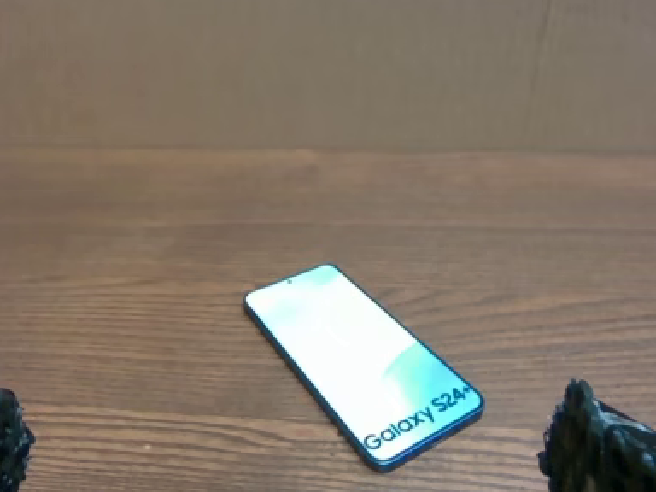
From the lens, the phone at pixel (366, 364) is about 33 cm away.
The surface at (197, 36) lies at roughly 54 cm from the camera.
Relative to the camera, the surface at (603, 470) sits at a depth of 8 cm.
Looking through the camera, the surface at (542, 41) is about 53 cm away.
The range from the camera to the surface at (655, 248) is 45 cm.
In this image, the depth of the surface at (419, 479) is roughly 28 cm.
Measured from the camera, the surface at (197, 67) is 55 cm away.
